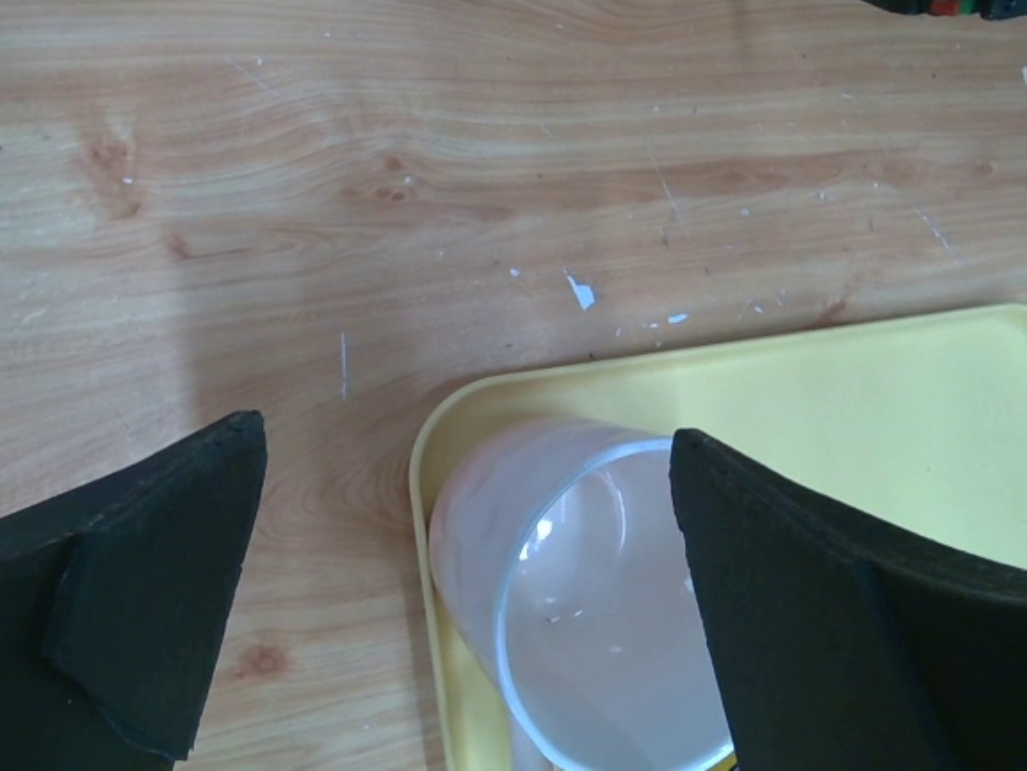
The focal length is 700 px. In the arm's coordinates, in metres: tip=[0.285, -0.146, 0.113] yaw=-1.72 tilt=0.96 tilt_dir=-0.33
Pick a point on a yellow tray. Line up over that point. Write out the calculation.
Yellow tray: at (897, 415)
Where the gripper would land: (395, 418)
Gap right in the image ≈ 0.221 m
Gap up in the image ≈ 0.005 m
Image right, in the arm's axes = (cos(yaw), sin(yaw)) = (cos(-1.72), sin(-1.72)) = (-0.149, -0.989)
Image up, in the arm's axes = (-sin(yaw), cos(yaw)) = (0.989, -0.149)
Move = gap right * image right + gap up * image up = 0.221 * (-0.149, -0.989) + 0.005 * (0.989, -0.149) = (-0.028, -0.219) m
Goal = tip + move = (0.285, -0.146) + (-0.028, -0.219) = (0.257, -0.365) m
Length of the move = sqrt((-0.028)^2 + (-0.219)^2) = 0.221 m
Already lined up (within 0.02 m)? 0.221 >= 0.02, so no
